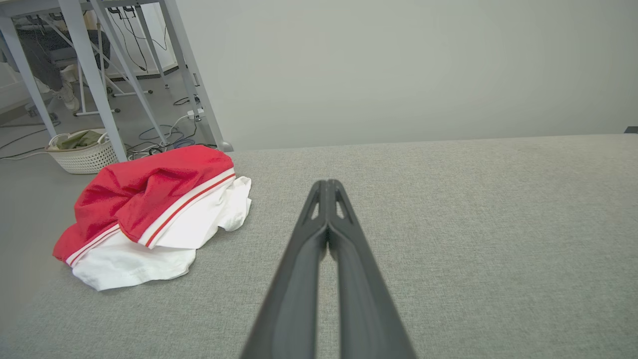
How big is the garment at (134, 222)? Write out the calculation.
True size ≈ 24.2 cm
Opposite edges: (57, 242), (247, 195)
Apparent size = √((247 - 57)² + (242 - 195)²) = 196 px
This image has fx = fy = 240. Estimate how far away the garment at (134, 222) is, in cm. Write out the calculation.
Distance = focal length × true size / apparent size = 240 × 24.2 / 196 = 29.6 cm
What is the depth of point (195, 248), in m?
0.282
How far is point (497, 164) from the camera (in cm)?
36.9
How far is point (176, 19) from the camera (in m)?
0.563
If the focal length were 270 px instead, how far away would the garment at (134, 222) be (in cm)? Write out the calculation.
Distance = focal length × true size / apparent size = 270 × 24.2 / 196 = 33.3 cm
